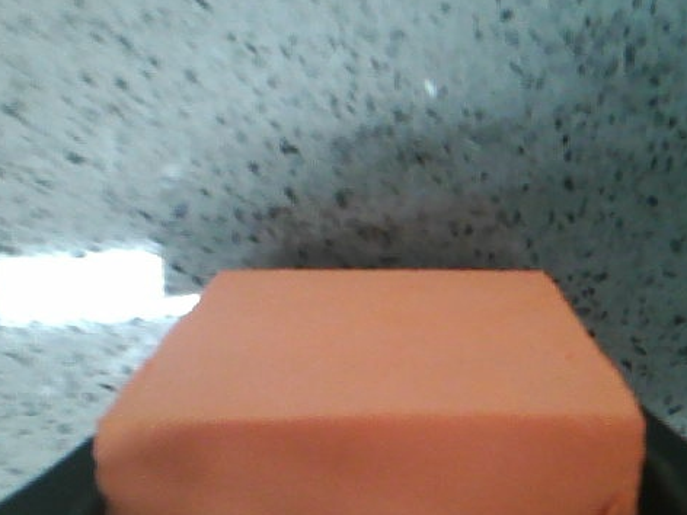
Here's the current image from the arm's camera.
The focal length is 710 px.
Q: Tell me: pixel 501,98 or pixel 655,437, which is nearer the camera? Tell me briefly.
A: Comparing how far pixel 501,98 and pixel 655,437 are from the camera, the nearer is pixel 655,437.
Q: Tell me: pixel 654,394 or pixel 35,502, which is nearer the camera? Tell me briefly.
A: Comparing how far pixel 654,394 and pixel 35,502 are from the camera, the nearer is pixel 35,502.
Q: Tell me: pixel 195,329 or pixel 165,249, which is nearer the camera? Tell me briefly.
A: Comparing how far pixel 195,329 and pixel 165,249 are from the camera, the nearer is pixel 195,329.
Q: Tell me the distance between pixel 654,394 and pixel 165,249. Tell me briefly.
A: The segment joining pixel 654,394 and pixel 165,249 has a length of 10 centimeters.
